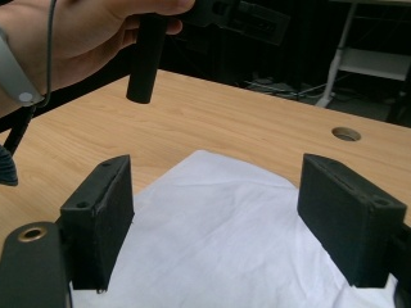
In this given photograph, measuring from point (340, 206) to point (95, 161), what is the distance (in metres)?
0.42

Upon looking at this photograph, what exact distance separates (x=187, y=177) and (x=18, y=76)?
27.1cm

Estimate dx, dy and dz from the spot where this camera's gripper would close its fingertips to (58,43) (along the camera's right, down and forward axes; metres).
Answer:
(-0.098, -0.081, 0.063)

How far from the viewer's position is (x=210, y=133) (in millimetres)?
515

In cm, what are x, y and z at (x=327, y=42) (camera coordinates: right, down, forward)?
(89.1, -81.9, 207.8)

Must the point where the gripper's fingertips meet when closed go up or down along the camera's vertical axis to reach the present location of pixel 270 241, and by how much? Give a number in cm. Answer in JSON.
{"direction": "down", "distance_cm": 9.1}

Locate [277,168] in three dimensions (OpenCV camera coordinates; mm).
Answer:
(112, 23, 438)

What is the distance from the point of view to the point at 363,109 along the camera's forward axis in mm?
2016

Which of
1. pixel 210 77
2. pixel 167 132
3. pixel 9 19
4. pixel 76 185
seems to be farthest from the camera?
pixel 210 77

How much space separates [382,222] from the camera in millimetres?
69

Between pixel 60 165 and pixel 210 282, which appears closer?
pixel 210 282

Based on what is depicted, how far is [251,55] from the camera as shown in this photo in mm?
2216

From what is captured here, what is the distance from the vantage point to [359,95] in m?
2.19

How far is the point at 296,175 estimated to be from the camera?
427 millimetres

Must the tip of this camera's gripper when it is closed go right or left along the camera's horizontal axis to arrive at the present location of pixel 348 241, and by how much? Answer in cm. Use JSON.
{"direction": "right", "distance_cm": 3.6}

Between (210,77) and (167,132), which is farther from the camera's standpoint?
(210,77)

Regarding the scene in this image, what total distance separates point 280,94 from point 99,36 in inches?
84.49

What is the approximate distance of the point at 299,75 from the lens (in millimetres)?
2227

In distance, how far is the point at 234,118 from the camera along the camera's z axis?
56.0 centimetres

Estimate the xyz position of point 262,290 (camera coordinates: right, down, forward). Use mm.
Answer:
(56, 135, 277)

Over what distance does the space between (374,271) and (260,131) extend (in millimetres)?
459

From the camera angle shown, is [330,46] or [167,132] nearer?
[167,132]

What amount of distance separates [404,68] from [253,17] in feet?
6.44

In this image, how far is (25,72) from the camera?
0.17 meters

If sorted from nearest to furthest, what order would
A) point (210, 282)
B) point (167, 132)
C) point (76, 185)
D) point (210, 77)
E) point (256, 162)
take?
point (210, 282), point (76, 185), point (256, 162), point (167, 132), point (210, 77)

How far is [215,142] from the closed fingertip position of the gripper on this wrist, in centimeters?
38.2

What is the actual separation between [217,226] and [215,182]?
76 mm
